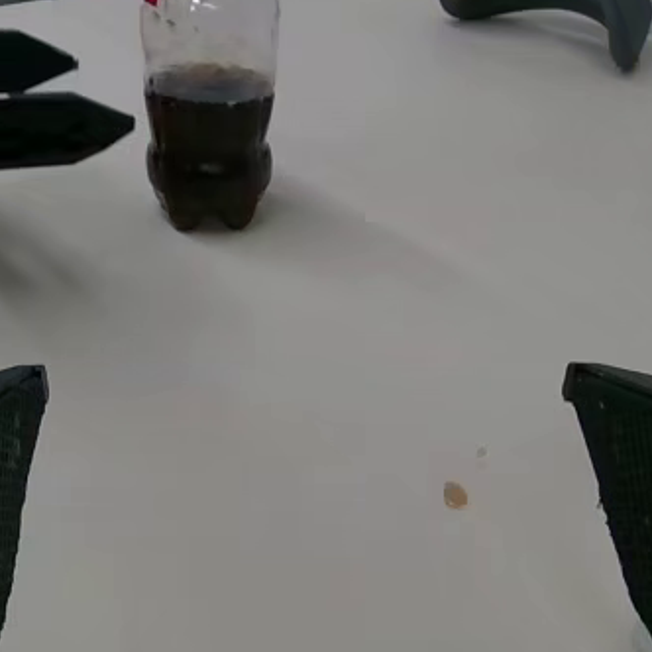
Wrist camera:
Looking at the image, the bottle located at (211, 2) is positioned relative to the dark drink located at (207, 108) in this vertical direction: up.
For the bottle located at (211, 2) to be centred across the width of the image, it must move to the right.
